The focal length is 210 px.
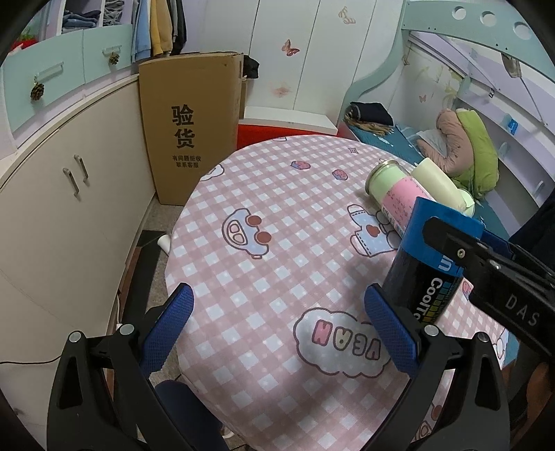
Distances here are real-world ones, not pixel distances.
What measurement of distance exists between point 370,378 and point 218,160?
1047 millimetres

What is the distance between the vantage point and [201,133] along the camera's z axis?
2.885 ft

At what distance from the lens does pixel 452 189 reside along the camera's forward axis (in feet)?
0.837

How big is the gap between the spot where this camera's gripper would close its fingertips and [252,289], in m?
0.062

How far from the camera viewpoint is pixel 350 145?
0.426 m

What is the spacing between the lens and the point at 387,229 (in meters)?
0.266

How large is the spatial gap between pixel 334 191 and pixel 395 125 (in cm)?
183.0

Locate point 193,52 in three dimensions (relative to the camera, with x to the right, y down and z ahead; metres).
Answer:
(-0.573, -1.184, 1.022)

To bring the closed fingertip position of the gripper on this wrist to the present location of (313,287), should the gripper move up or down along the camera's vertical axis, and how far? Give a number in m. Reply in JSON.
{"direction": "down", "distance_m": 0.023}

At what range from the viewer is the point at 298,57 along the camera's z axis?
117.3 cm

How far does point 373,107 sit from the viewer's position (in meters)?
1.298

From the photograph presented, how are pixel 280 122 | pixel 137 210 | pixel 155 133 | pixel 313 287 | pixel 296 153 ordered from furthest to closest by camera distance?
pixel 280 122
pixel 137 210
pixel 155 133
pixel 296 153
pixel 313 287

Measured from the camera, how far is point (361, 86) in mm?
1317

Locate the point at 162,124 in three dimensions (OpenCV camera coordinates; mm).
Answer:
(-535, -474, 814)

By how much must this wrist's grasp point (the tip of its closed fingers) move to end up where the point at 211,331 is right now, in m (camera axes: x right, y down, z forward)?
(-0.053, 0.050, 0.021)

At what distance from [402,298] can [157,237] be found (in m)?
1.150

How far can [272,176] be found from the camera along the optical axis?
0.996ft

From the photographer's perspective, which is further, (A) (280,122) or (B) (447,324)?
(A) (280,122)

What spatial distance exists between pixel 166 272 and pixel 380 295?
7.04 inches

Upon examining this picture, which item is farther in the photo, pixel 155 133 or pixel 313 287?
pixel 155 133

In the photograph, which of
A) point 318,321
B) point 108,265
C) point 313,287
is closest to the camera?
point 318,321

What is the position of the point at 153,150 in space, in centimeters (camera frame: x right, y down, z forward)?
(-62.8, -38.5, 91.1)

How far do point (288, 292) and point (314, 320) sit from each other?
3.5 cm

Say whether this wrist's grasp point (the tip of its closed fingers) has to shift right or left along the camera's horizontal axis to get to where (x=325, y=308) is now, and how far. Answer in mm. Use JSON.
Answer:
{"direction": "right", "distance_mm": 43}

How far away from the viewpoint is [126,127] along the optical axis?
26.51 inches

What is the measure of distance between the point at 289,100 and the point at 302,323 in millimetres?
1643

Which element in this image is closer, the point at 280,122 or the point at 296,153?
the point at 296,153
